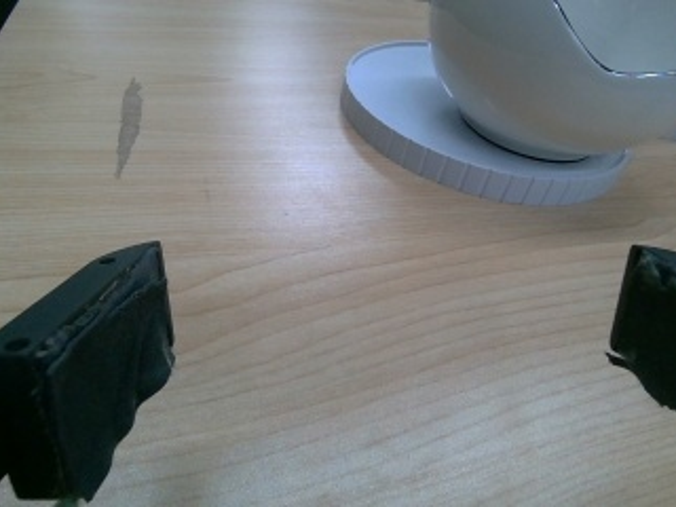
Range to the spot at pixel (615, 256)? Use inches.
7.9 inches.
Can you tell how much farther the camera is from the spot at pixel (370, 121) than from the spot at pixel (284, 383)? Use inches.
4.0 inches.
From where this photo was taken, how far away is the spot at pixel (1, 313)? Use inches.
5.3 inches.
Guess how far the spot at pixel (138, 387) is from the lens. Use inches.
3.1 inches.
